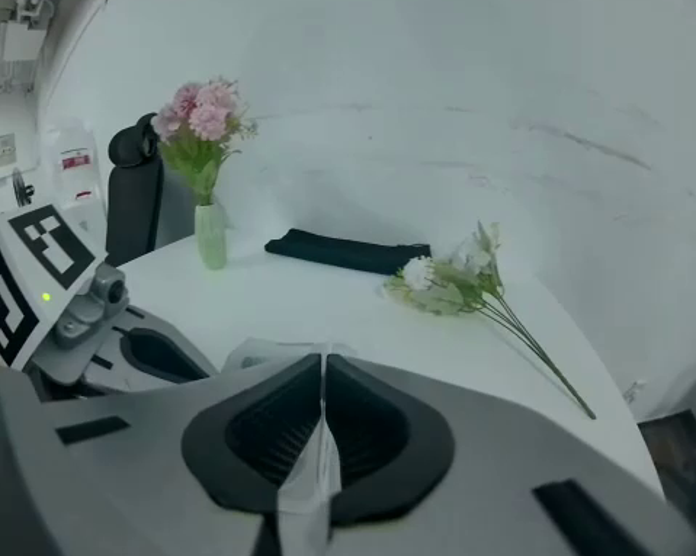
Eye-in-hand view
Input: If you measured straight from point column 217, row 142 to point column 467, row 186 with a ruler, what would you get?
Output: around 45.9 centimeters
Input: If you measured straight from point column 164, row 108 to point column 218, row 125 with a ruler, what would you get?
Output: around 11.3 centimeters
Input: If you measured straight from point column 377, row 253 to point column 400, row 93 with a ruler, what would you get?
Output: around 32.6 centimeters
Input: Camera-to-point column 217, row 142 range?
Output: around 26.0 centimeters
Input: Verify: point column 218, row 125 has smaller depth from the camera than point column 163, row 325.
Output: nope
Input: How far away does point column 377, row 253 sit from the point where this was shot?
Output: around 45.2 centimeters
